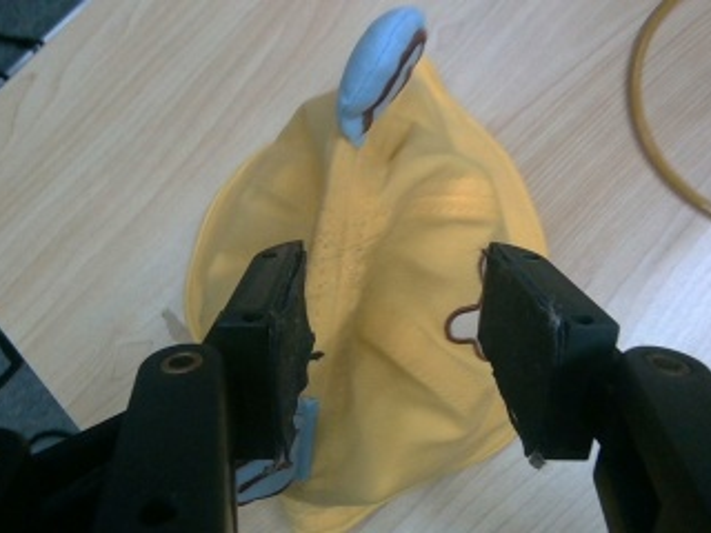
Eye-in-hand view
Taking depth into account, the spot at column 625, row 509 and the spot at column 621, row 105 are 26 centimeters apart.
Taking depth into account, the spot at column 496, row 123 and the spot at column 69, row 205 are 26 centimeters apart.
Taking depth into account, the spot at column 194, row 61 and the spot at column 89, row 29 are 8 centimeters apart.
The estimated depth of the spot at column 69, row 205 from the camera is 29 centimeters.
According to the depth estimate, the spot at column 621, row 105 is 26 centimeters from the camera.
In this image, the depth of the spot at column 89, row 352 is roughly 28 centimeters.
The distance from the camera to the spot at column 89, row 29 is 31 centimeters.
